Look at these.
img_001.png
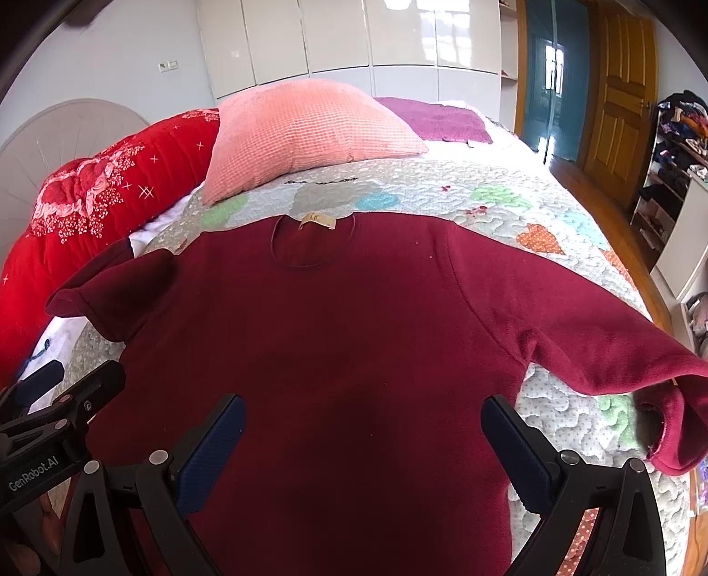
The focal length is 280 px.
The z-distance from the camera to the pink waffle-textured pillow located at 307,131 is 427 millimetres.
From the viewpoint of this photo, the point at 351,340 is 204 millimetres away.
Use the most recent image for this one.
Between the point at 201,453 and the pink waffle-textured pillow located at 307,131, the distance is 484 millimetres.
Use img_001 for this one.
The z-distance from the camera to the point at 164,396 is 180 millimetres.
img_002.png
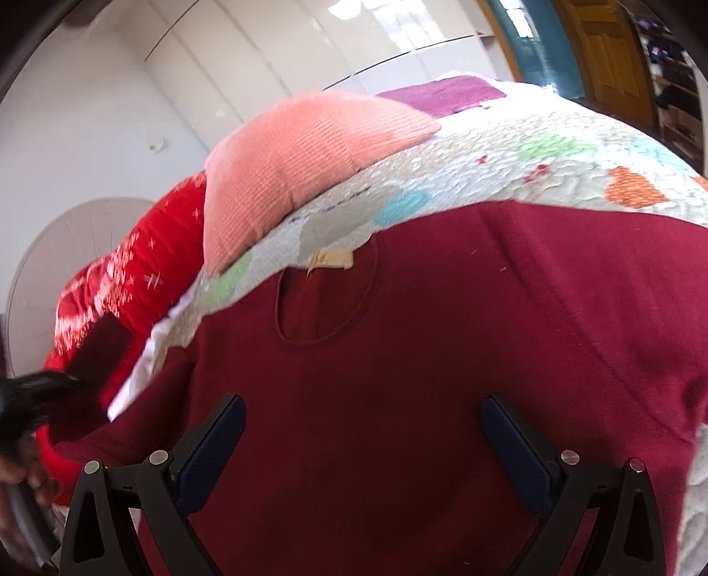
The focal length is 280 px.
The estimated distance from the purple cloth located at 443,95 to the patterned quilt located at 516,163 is 408 millimetres.
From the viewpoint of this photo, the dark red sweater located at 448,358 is 123 millimetres away.
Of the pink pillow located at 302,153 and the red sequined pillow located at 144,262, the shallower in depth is the pink pillow.
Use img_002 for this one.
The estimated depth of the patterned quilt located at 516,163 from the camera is 214 millimetres.
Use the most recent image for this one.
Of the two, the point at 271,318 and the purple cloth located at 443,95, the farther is the purple cloth located at 443,95.
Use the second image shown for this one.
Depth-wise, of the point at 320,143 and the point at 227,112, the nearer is the point at 320,143.
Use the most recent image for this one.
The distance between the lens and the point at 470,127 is 345 millimetres.
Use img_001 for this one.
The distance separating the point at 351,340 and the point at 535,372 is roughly 143 millimetres.
